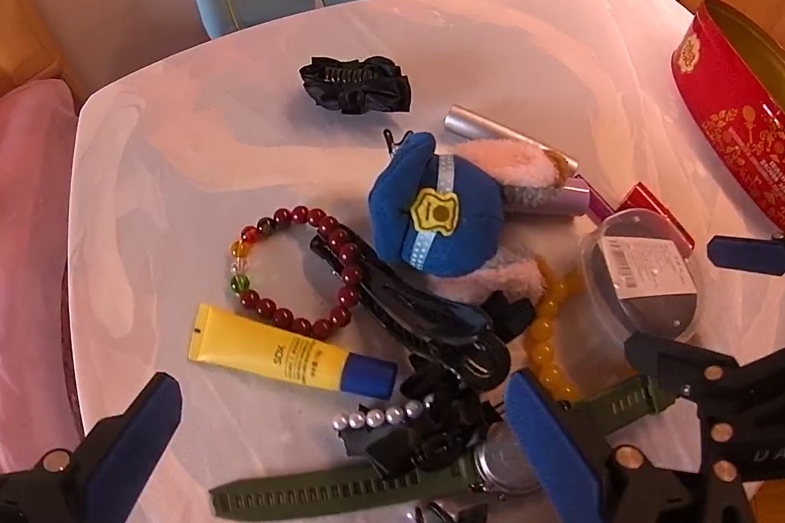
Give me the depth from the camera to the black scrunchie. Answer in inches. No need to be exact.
9 inches
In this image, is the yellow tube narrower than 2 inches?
yes
